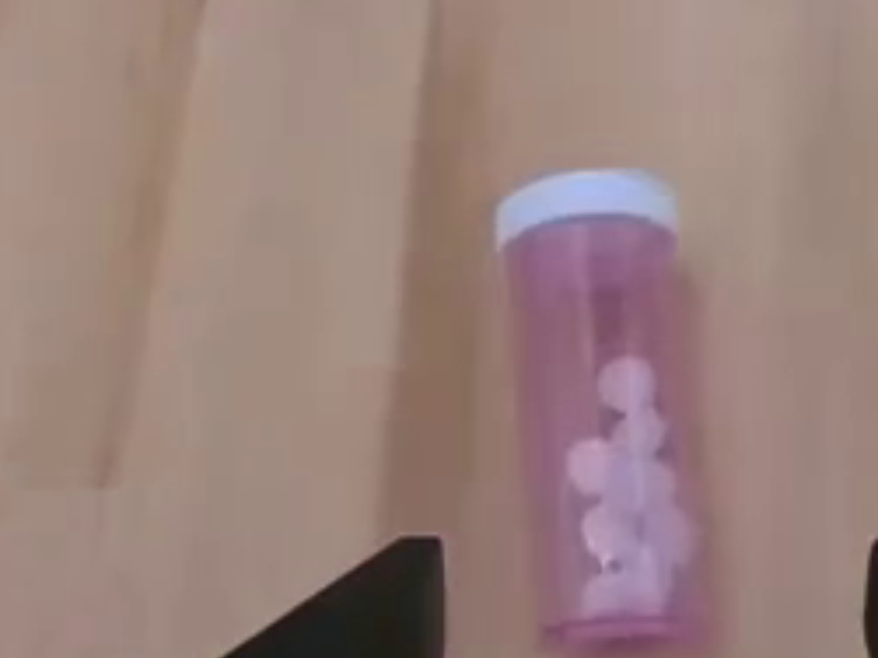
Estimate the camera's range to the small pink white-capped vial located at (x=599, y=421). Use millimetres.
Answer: ~164 millimetres
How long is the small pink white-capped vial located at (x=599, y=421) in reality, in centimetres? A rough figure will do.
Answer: ~6 centimetres
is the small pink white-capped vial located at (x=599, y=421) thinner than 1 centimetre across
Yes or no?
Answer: no
